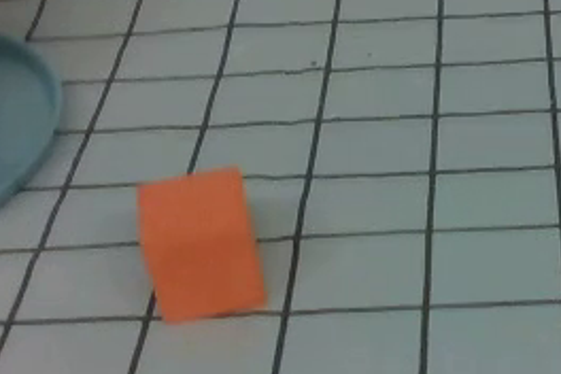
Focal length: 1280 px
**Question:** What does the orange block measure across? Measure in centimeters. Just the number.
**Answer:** 3.5

